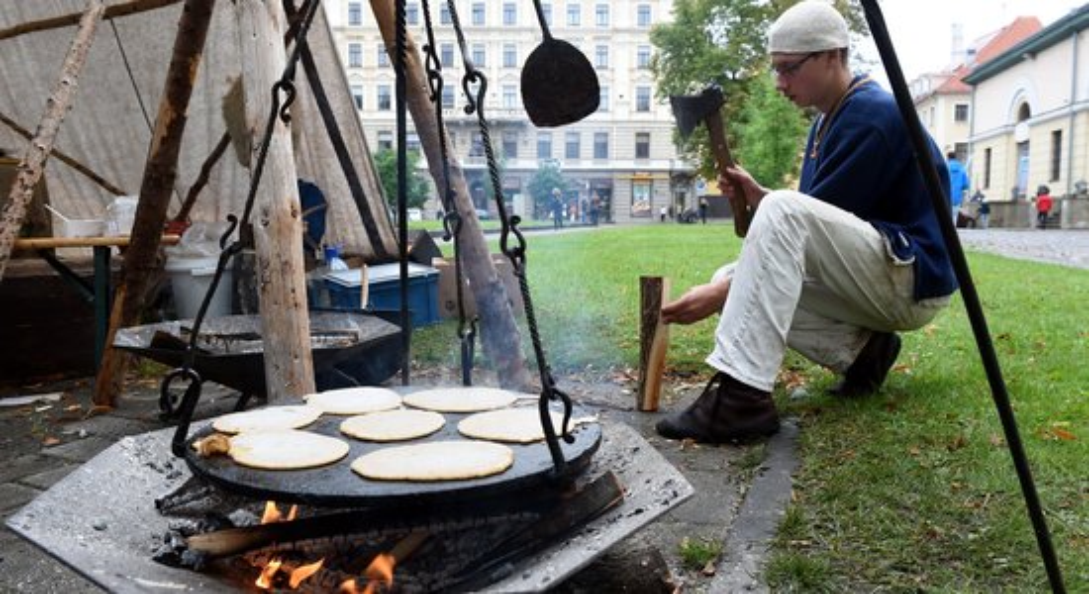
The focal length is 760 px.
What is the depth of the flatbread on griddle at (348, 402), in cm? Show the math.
Endpoints: (307, 404), (401, 396)
Real size ≈ 24.2 cm
Size in pixels = √((401 - 307)² + (404 - 396)²) = 94 px
Depth = focal length · real size / size in pixels = 760 · 24.2 / 94 = 195.7 cm
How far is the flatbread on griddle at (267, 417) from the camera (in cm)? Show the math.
Endpoints: (212, 423), (321, 414)
Real size ≈ 25.2 cm
Size in pixels = √((321 - 212)² + (423 - 414)²) = 109 px
Depth = focal length · real size / size in pixels = 760 · 25.2 / 109 = 175.7 cm
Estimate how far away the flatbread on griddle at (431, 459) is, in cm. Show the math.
Endpoints: (350, 465), (514, 457)
Real size ≈ 30.2 cm
Size in pixels = √((514 - 350)² + (465 - 457)²) = 164 px
Depth = focal length · real size / size in pixels = 760 · 30.2 / 164 = 140.0 cm
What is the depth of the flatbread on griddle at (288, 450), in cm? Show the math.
Endpoints: (227, 450), (349, 449)
Real size ≈ 24.1 cm
Size in pixels = √((349 - 227)² + (450 - 449)²) = 122 px
Depth = focal length · real size / size in pixels = 760 · 24.1 / 122 = 150.1 cm
